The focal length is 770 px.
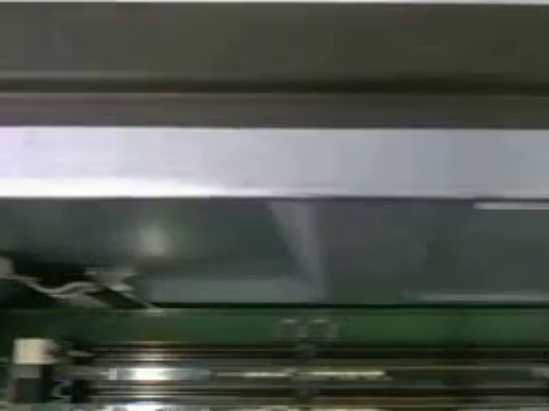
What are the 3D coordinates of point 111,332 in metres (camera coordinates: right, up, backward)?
(-0.046, -0.036, -0.222)

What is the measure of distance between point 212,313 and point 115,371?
0.031m

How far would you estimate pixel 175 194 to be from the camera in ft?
0.412

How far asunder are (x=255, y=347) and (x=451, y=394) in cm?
5.6

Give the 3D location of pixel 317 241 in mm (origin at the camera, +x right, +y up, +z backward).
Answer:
(8, -7, -148)

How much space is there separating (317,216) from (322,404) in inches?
3.79

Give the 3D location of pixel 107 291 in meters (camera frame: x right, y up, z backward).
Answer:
(-0.045, -0.024, -0.214)

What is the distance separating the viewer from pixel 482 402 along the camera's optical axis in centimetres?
20.5

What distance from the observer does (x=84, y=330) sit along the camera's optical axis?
8.75 inches

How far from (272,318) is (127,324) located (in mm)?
41

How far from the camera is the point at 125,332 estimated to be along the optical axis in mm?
221

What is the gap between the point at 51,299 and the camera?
22.4cm

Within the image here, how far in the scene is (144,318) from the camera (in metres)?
0.222

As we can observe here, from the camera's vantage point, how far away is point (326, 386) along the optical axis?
0.691 feet

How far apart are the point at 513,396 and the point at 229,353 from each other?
80mm

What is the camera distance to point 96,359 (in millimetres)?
218

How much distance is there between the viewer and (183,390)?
0.704ft

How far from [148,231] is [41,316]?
9.1cm
